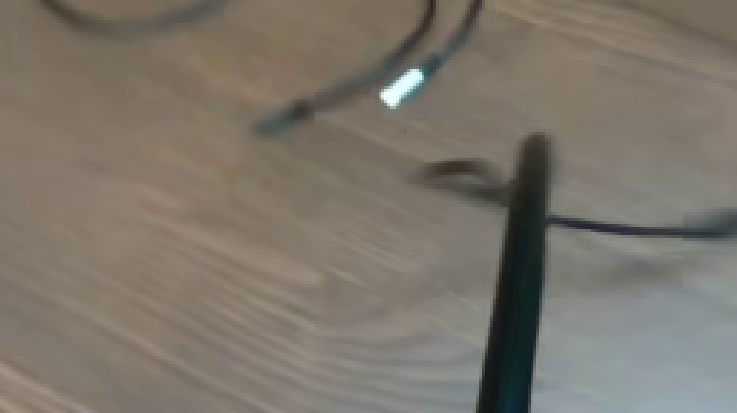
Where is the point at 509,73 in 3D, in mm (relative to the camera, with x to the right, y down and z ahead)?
(91, -86, 591)

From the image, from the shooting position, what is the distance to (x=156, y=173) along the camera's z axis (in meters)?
0.578

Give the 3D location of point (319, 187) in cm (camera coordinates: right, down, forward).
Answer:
(-2.7, -1.2, 56.7)

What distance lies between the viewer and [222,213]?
0.565m

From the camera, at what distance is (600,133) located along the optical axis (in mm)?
570

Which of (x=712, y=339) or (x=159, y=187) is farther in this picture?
(x=159, y=187)

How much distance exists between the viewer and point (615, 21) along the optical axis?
601 millimetres

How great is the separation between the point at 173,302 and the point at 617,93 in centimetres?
29.7

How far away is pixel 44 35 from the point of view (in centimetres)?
62.1

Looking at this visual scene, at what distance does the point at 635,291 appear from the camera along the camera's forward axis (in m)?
0.529

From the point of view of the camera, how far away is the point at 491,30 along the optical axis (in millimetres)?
605

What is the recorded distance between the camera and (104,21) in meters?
0.623

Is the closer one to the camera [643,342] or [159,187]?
[643,342]

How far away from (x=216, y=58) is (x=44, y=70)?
10.5 cm

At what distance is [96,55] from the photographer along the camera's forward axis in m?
0.613

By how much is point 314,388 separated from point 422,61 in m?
0.216

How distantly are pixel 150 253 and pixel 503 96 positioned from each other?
0.231 meters

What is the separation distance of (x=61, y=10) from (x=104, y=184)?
13.2cm

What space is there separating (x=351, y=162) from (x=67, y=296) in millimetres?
176

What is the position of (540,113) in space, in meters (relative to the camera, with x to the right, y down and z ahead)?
(0.109, -0.059, 0.579)
